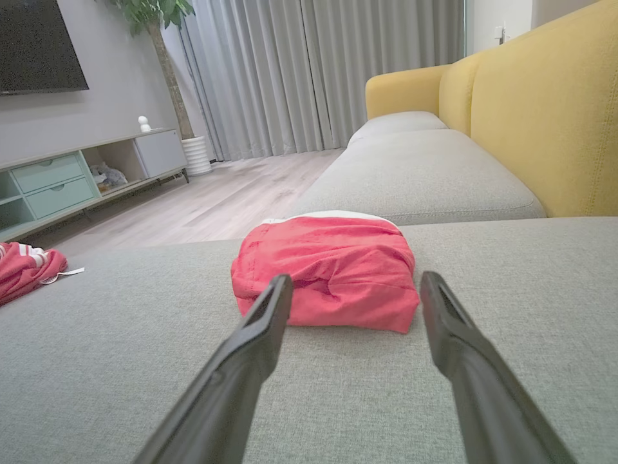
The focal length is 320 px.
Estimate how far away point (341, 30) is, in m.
3.176
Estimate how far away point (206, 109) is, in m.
3.697
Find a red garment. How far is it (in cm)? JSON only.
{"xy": [344, 256], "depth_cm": 25.6}
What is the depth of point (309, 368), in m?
0.240
